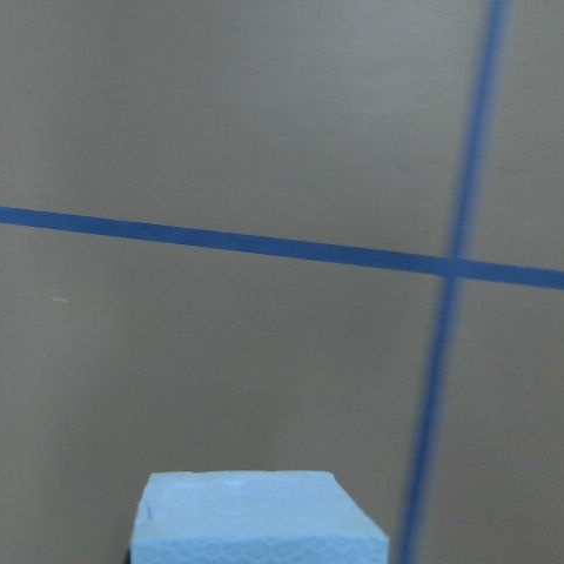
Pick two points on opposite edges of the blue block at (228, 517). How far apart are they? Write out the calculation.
Actual span: about 6.2 cm
Endpoints: (136, 517), (368, 517)
Span in pixels = 368 - 136 = 232 px
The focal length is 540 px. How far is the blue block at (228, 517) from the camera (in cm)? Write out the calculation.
Depth = focal length * actual span / span in pixels = 540 * 6.2 / 232 = 14.4 cm
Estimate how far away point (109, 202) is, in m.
0.310
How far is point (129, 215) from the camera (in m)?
0.308
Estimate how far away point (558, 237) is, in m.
0.293
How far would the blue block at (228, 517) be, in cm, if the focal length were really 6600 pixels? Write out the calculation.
Depth = focal length * actual span / span in pixels = 6600 * 6.2 / 232 = 176.4 cm
